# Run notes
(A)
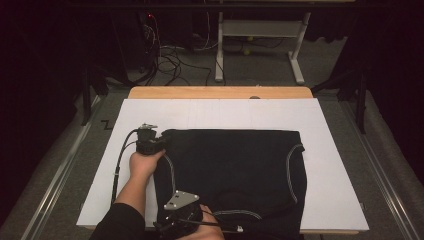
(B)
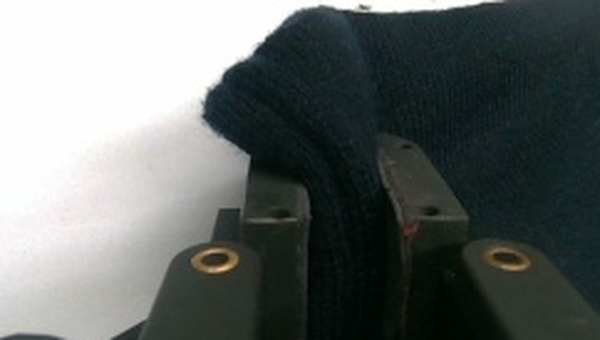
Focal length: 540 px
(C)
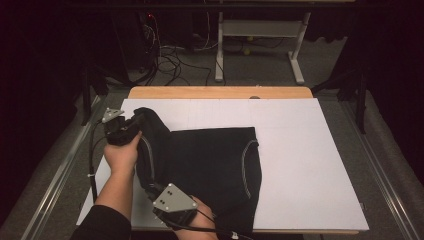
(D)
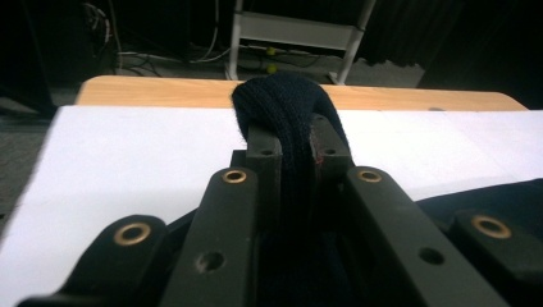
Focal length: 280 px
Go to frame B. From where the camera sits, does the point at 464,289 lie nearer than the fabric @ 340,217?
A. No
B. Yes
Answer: B
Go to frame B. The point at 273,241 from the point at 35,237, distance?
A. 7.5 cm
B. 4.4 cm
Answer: A
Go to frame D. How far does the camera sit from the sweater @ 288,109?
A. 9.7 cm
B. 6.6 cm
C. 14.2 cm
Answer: A
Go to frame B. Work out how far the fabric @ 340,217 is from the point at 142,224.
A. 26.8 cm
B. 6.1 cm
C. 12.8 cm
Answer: B
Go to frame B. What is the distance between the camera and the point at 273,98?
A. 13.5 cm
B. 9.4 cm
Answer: B
